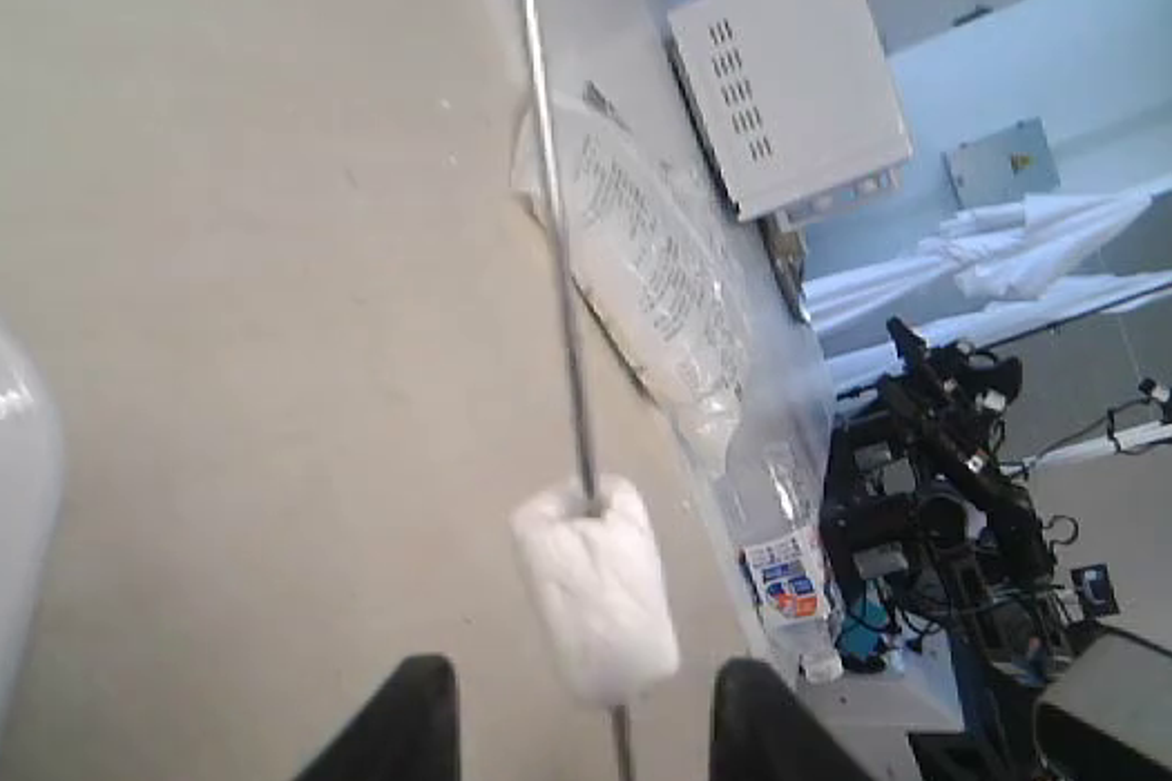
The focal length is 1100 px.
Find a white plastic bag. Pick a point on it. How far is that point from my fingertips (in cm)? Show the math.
Where the fingertips would meet: at (595, 733), depth ≈ 12.0 cm
White plastic bag: at (655, 273), depth ≈ 72.0 cm
Forward = object depth - fingertip depth = 72.0 - 12.0 = 60.0 cm
Right of the fingertips ≈ 4.8 cm
Down from the fingertips ≈ -14.1 cm
Total distance = √(forward² + right² + down²) = √(60.0² + 4.8² + (-14.1)²) = 61.8 cm
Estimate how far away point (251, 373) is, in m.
0.349
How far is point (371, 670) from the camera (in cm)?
35.5
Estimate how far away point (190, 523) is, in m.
0.299
